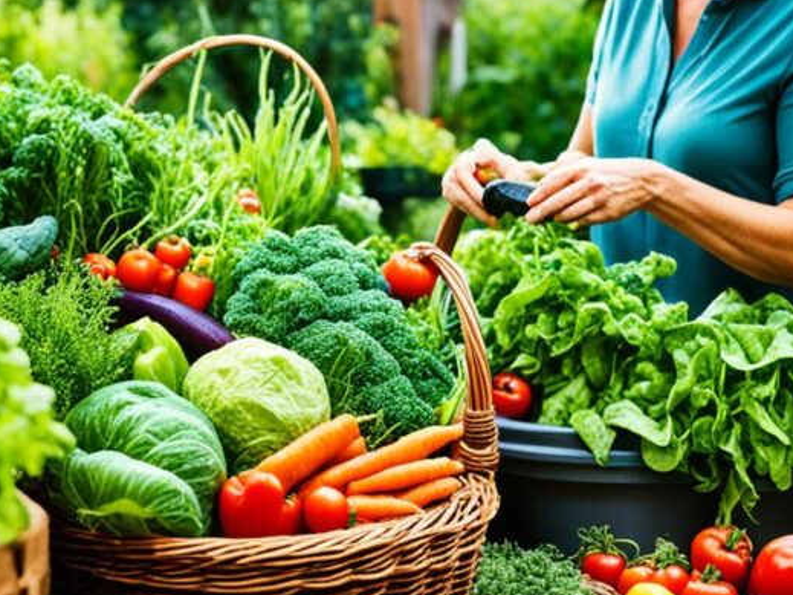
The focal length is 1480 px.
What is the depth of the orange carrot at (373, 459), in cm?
249.0
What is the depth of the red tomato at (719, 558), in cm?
287.9
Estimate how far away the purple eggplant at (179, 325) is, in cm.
278.3
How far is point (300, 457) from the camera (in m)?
2.44
